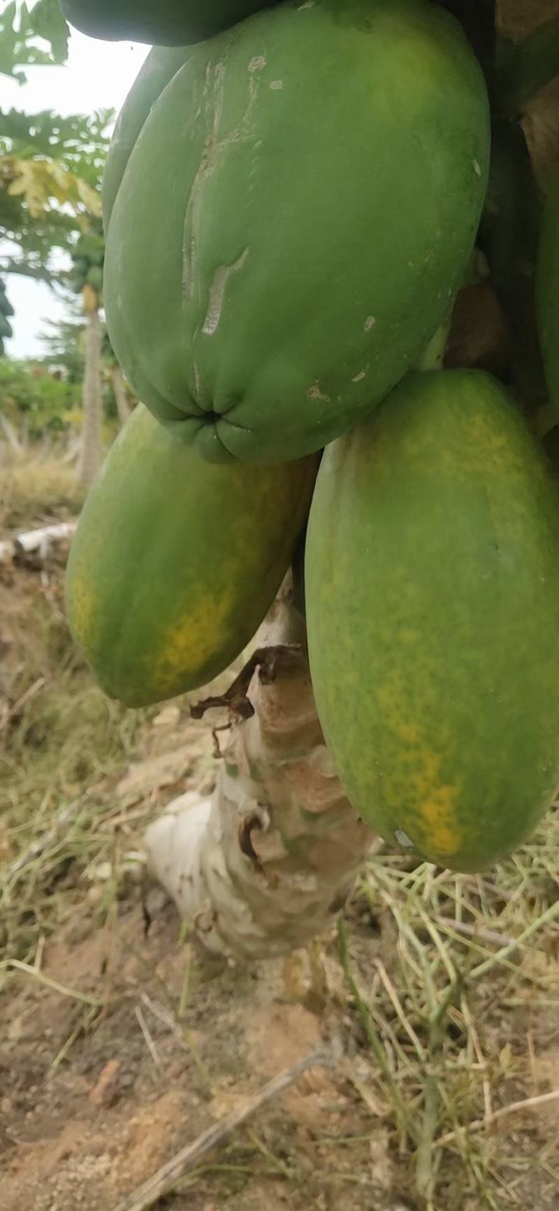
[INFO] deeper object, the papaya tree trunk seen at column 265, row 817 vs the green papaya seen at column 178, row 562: the papaya tree trunk
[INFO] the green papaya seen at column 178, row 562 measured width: 14.1 centimetres
